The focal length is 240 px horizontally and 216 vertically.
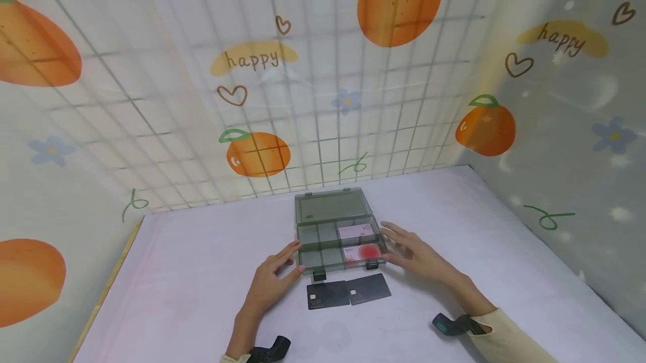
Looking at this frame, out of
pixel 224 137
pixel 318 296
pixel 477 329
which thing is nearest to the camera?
pixel 477 329

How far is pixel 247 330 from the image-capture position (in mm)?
423

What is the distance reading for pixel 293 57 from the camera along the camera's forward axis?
460 millimetres

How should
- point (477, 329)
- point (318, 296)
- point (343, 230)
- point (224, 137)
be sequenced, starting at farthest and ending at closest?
point (343, 230)
point (224, 137)
point (318, 296)
point (477, 329)

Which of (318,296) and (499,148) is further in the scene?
(499,148)

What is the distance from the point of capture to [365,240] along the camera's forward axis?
1.943 ft

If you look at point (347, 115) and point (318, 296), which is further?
point (347, 115)

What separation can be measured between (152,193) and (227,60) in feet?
1.525

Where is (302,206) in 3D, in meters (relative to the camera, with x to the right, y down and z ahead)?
(-0.063, 0.081, 0.691)

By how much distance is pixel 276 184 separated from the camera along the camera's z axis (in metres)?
0.715

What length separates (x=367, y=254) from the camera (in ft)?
1.862

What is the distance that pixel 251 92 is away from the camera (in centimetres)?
49.1

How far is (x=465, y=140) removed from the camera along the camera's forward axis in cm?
71.2

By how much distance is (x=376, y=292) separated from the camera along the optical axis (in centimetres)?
50.4

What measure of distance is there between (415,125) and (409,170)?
0.605 ft

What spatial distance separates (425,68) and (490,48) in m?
0.144

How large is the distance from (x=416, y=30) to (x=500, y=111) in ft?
1.093

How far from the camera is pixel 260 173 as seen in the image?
2.203 ft

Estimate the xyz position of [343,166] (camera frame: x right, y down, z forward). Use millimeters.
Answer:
(55, -45, 704)

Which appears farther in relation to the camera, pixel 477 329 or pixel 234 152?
pixel 234 152

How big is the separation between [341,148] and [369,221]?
0.229 meters

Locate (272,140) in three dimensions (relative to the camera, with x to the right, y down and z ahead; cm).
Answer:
(-12.5, -10.8, 58.9)

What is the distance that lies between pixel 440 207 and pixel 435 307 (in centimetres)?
28.2
